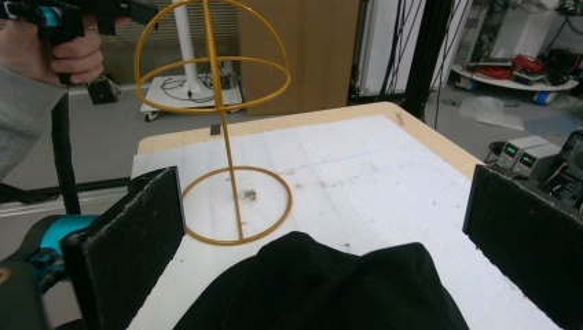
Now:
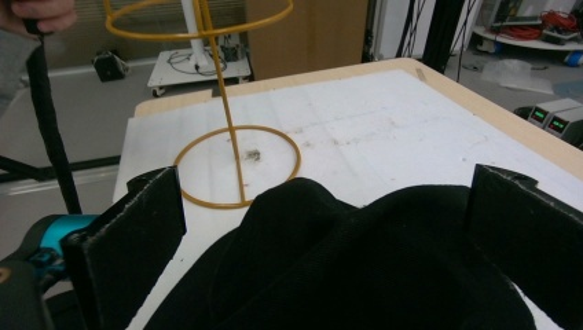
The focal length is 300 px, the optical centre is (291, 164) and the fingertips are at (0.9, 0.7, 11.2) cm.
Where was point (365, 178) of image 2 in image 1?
[348, 218]
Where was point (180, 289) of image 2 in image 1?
[198, 311]
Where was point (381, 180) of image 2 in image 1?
[362, 221]
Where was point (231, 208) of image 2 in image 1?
[231, 244]
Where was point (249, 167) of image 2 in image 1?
[246, 206]
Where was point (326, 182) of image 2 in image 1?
[315, 223]
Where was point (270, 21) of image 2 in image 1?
[271, 97]
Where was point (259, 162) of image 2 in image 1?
[255, 202]
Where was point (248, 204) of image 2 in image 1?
[246, 242]
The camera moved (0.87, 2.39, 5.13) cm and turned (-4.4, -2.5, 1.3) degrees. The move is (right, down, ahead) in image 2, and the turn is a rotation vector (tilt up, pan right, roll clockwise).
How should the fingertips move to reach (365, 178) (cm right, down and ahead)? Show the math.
In image 1: (348, 218)
Lens distortion: small, but the point shifts too little to triangulate reliably
Depth ≈ 34.8 cm
Right of the camera = (x − centre x) × depth / focal length = (365 − 291) × 34.8 / 300 = 8.6 cm
Down from the camera = (y − centre y) × depth / focal length = (178 − 164) × 34.8 / 300 = 1.6 cm
Offset = (right, down, depth) − fingertips = (8.6, 1.6, 34.8) − (0.9, 0.7, 11.2) = (7.7, 0.9, 23.6) cm
Between the fingers? no
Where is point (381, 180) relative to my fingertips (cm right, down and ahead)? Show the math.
In image 1: (362, 221)
Lens distortion: small
With the camera's turn undone = (362, 221) rotated by (4.4, 2.5, -1.3) degrees = (376, 196)
Parallax in y = 196 − 180 = 16 px
Pixels from centre = 196 − 164 = 32 px
Depth = (focal length × move down − pixels from centre × move ahead) / parallax = (300 × 2.39 − 32 × 5.13) / 16 = (717 − 164.16) / 16 = 552.84 / 16 = 34.6 cm
Right of the camera = (x − centre x) × depth / focal length = (381 − 291) × 34.6 / 300 = 10.4 cm
Down from the camera = (y − centre y) × depth / focal length = (180 − 164) × 34.6 / 300 = 1.8 cm
Offset = (right, down, depth) − fingertips = (10.4, 1.8, 34.6) − (0.9, 0.7, 11.2) = (9.5, 1.1, 23.4) cm
Between the fingers? no
